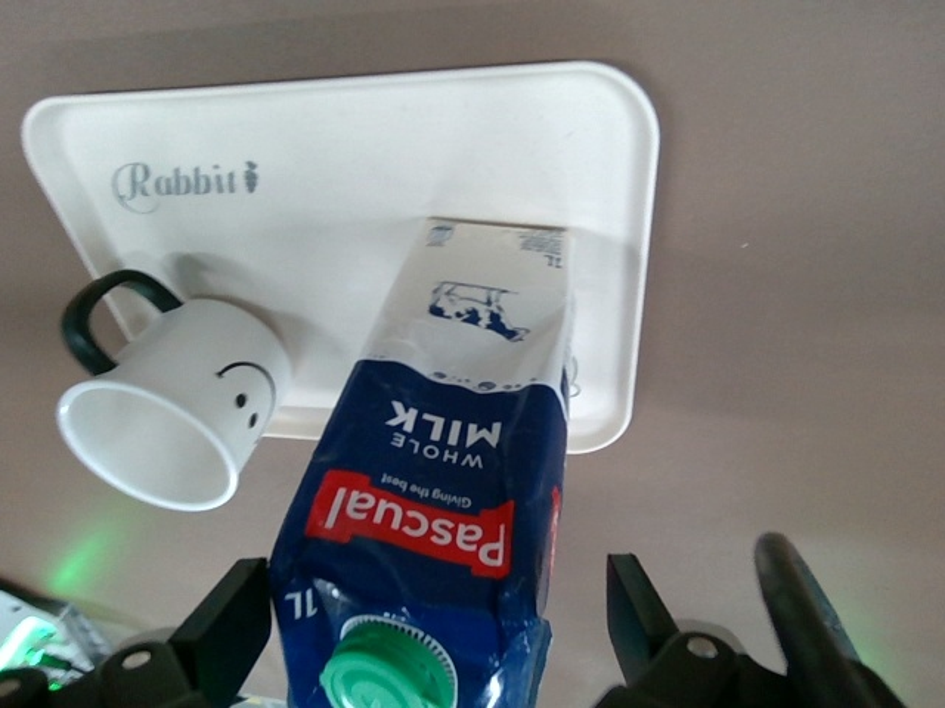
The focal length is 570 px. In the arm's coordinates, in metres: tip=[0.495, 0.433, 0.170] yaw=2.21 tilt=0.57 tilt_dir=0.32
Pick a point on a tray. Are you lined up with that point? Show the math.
Tray: pixel (340, 177)
Where the gripper would land: (513, 274)
Gap right in the picture ~ -0.086 m
Gap up in the picture ~ 0.047 m
Picture right, in the arm's axes = (cos(yaw), sin(yaw)) = (cos(2.21), sin(2.21)) = (-0.597, 0.803)
Picture up, in the arm's axes = (-sin(yaw), cos(yaw)) = (-0.803, -0.597)
Move = gap right * picture right + gap up * picture up = -0.086 * (-0.597, 0.803) + 0.047 * (-0.803, -0.597) = (0.014, -0.097) m
Goal = tip + move = (0.495, 0.433) + (0.014, -0.097) = (0.509, 0.336) m
Length of the move = sqrt(0.014**2 + (-0.097)**2) = 0.098 m
Lined up (within 0.02 m)? 0.098 >= 0.02, so no
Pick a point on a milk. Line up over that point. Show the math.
Milk: pixel (459, 441)
Where the gripper would land: (513, 274)
Gap right in the picture ~ 0.001 m
Gap up in the picture ~ 0.022 m (as if seen from straight overhead; perspective puts the point's pixel below the landing spot)
Picture right, in the arm's axes = (cos(yaw), sin(yaw)) = (cos(2.21), sin(2.21)) = (-0.597, 0.803)
Picture up, in the arm's axes = (-sin(yaw), cos(yaw)) = (-0.803, -0.597)
Move = gap right * picture right + gap up * picture up = 0.001 * (-0.597, 0.803) + 0.022 * (-0.803, -0.597) = (-0.018, -0.012) m
Goal = tip + move = (0.495, 0.433) + (-0.018, -0.012) = (0.477, 0.421) m
Length of the move = sqrt((-0.018)**2 + (-0.012)**2) = 0.022 m
Lined up before the move (within 0.02 m)? 0.022 >= 0.02, so no
